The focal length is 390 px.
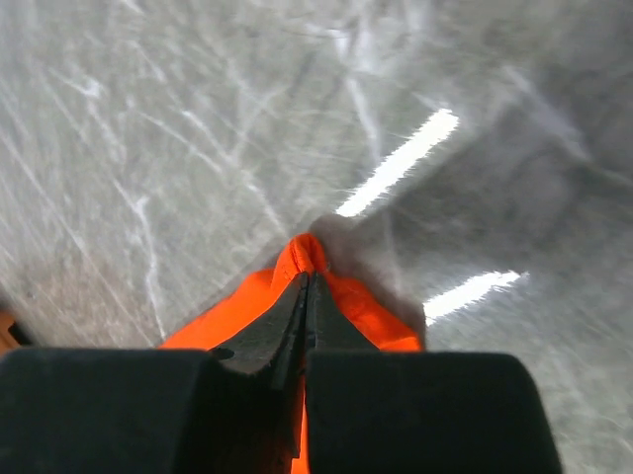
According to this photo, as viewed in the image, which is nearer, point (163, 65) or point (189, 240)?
point (163, 65)

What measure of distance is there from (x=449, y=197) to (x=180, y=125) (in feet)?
0.42

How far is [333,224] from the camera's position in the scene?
157 mm

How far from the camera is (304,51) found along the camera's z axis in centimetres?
13.0

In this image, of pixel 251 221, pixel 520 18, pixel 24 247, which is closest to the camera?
pixel 520 18

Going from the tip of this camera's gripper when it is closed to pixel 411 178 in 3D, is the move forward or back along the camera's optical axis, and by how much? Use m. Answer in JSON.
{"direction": "back", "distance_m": 0.020}

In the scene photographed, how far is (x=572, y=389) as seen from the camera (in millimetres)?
132

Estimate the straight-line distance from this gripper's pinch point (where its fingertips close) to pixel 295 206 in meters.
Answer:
0.03

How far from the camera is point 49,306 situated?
462 mm

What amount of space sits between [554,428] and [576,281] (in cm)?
6.5

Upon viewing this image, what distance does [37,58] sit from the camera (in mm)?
224

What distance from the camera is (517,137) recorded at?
0.349 ft

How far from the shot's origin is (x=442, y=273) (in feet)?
0.46

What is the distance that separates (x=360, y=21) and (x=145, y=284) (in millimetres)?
240

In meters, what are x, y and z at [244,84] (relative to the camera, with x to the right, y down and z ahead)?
(-0.031, -0.058, 0.150)

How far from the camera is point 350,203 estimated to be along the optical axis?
5.82 inches

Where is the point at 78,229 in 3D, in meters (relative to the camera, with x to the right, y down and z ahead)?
(-0.194, -0.004, 0.304)

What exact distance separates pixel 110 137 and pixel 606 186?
0.23m

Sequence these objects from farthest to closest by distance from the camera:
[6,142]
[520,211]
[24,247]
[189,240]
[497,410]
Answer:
[24,247] > [6,142] > [189,240] > [520,211] > [497,410]

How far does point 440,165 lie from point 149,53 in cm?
13.7

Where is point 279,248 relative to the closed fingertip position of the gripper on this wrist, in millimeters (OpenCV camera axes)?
(-16, -12, 33)

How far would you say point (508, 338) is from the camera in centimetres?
13.6

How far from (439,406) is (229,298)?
198mm

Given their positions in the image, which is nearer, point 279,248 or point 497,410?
point 497,410

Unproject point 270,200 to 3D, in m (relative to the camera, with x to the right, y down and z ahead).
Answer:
(-0.024, -0.015, 0.171)

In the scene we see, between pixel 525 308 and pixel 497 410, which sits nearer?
pixel 497 410

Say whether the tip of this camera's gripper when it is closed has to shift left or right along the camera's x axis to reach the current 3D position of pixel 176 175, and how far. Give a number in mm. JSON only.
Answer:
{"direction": "left", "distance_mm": 71}
